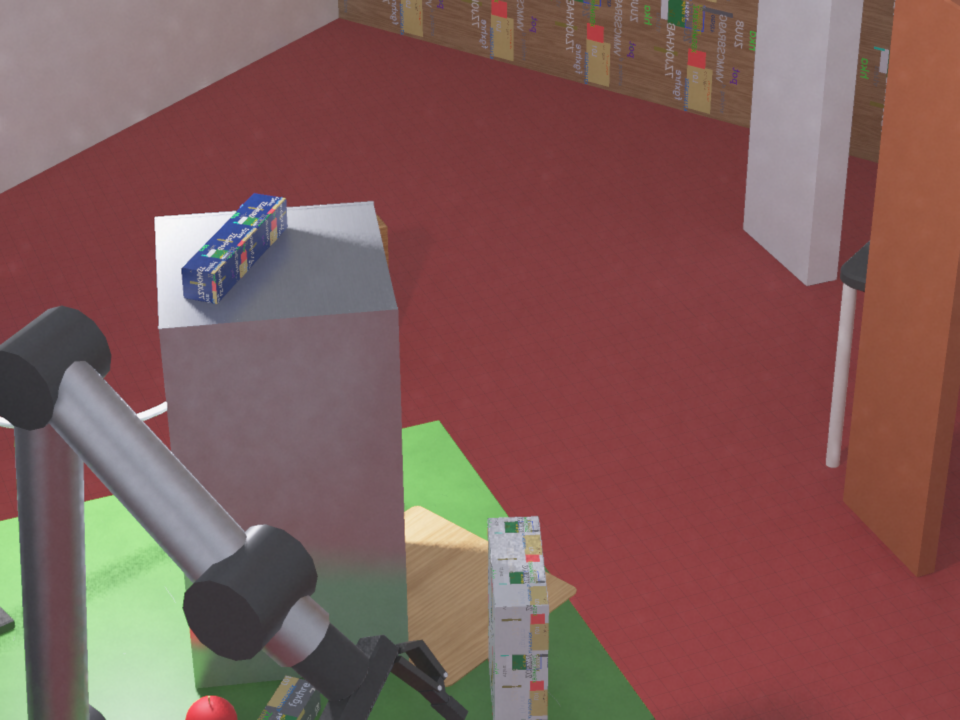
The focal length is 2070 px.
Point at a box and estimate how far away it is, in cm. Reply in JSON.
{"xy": [234, 248], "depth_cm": 229.1}
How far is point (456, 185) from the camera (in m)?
5.420
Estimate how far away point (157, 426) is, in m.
4.454
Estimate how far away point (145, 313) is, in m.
4.865
